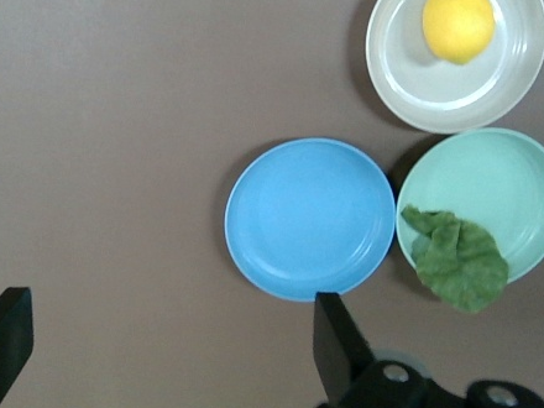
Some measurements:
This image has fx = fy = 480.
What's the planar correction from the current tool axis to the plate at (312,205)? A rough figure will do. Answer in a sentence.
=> You'd move 14 centimeters to the right and 6 centimeters down.
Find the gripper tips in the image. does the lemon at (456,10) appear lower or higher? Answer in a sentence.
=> In the image, the lemon at (456,10) appears higher than the gripper tips.
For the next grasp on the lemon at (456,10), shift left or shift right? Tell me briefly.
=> Right, no doubt.
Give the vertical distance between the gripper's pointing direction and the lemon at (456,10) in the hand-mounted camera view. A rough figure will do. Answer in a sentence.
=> Offset is 16 centimeters up.
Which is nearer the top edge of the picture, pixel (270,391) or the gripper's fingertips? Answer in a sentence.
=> The gripper's fingertips are closer to the top edge than pixel (270,391).
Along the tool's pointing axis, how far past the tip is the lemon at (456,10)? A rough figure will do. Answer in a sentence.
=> It's 32 centimeters.
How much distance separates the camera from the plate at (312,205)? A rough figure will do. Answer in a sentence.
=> The depth is 57 centimeters.
